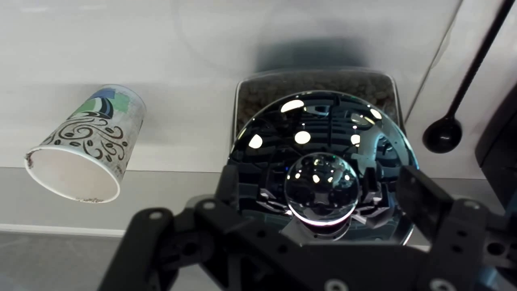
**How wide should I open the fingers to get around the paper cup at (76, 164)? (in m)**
0.080 m

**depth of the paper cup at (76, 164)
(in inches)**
12.3 in

